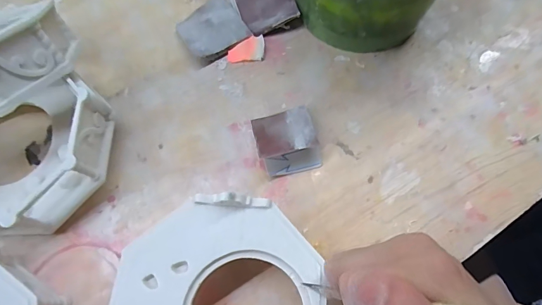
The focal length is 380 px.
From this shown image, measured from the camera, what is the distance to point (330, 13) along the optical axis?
285 mm

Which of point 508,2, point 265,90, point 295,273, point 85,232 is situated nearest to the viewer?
point 295,273

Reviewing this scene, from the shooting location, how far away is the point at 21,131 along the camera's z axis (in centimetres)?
29.6

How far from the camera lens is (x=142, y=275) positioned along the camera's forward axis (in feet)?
0.699

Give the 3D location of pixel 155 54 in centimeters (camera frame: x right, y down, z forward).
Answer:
(-9.5, -8.1, 32.2)

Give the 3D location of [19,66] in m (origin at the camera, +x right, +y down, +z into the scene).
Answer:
(-0.146, -0.050, 0.231)

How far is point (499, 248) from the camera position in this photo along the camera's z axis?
0.598 metres

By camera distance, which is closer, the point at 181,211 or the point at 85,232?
the point at 181,211

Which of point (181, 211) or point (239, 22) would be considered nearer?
point (181, 211)

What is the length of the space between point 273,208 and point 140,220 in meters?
0.098

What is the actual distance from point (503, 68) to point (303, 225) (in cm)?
21.7

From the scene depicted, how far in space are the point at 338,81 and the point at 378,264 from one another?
171mm

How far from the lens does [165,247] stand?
0.220 meters

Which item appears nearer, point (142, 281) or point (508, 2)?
point (142, 281)

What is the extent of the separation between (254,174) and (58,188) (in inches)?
5.14

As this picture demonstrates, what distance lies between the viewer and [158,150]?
0.935ft

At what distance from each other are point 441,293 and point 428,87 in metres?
0.186

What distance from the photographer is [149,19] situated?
339mm

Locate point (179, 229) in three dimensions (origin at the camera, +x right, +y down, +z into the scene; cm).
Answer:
(-5.4, 4.6, 22.4)

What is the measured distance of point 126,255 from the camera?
8.65 inches

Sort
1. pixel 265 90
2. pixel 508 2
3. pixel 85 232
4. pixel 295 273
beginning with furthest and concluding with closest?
pixel 508 2 → pixel 265 90 → pixel 85 232 → pixel 295 273

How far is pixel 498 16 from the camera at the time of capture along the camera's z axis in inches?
12.96

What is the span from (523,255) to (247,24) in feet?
1.822
